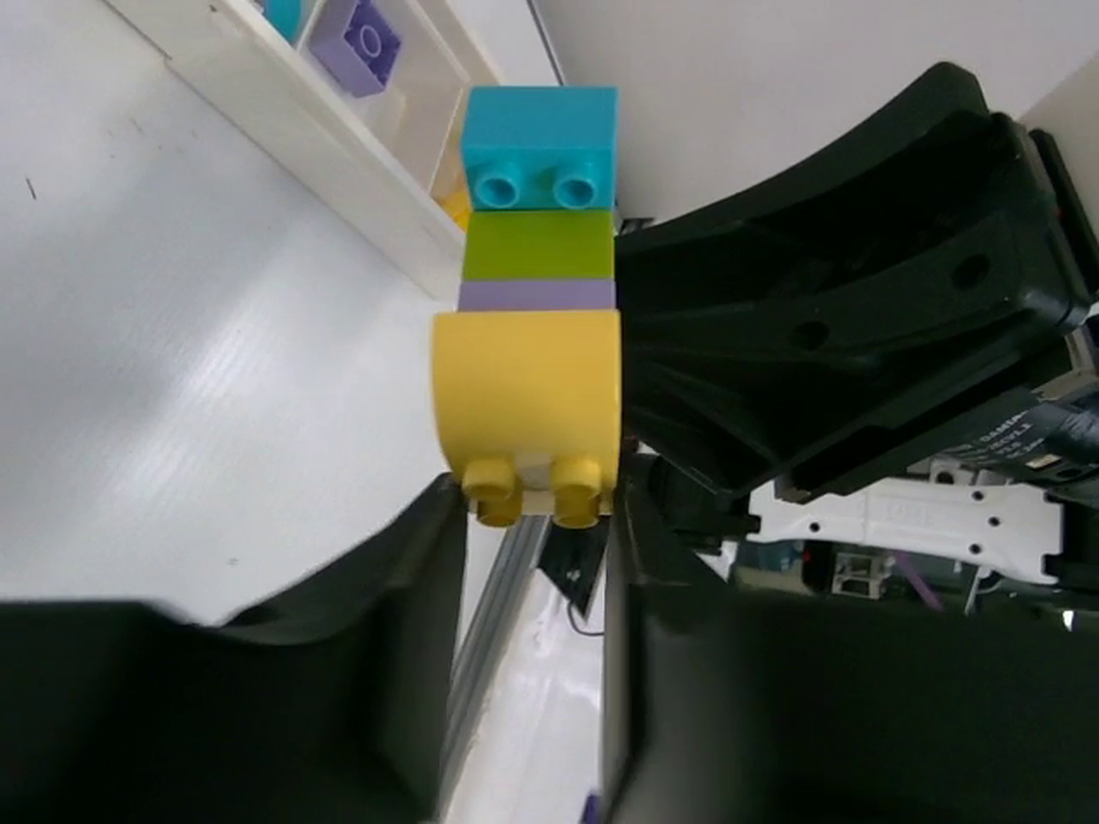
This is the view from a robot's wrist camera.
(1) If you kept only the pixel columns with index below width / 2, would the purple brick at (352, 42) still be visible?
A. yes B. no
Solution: A
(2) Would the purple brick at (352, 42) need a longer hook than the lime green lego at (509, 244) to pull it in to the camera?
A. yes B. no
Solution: A
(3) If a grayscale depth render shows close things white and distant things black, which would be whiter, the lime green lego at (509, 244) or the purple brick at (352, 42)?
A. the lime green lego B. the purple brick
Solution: A
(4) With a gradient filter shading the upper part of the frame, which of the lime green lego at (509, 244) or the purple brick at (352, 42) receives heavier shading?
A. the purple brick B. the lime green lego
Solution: A
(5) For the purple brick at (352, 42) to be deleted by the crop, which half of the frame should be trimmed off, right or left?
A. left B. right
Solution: A
